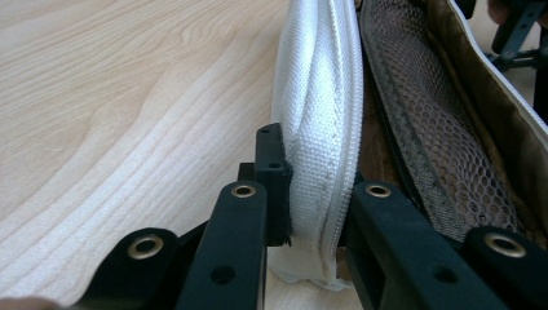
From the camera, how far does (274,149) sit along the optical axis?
93mm

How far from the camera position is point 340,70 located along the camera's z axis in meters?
0.089

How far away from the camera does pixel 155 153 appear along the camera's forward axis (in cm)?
16.1

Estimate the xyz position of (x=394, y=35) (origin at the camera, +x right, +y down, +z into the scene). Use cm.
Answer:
(8.2, -8.0, 18.7)

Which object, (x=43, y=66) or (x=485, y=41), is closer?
(x=43, y=66)

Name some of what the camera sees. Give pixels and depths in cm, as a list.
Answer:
- white side wall (319,97): 8.8 cm

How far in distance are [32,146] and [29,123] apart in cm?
1.6

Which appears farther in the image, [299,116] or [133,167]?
[133,167]

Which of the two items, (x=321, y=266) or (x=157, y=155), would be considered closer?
(x=321, y=266)

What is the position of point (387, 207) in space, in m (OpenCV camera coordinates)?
(0.029, 0.013, 0.070)

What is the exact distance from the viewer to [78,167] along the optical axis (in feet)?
0.479

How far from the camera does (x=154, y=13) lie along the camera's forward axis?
0.758 feet

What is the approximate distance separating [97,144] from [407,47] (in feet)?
0.650

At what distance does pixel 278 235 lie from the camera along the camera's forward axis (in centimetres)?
8.7

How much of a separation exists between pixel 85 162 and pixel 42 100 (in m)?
0.053

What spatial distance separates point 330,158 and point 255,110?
0.120m

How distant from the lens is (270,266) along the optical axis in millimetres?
132

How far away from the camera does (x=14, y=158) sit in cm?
14.2
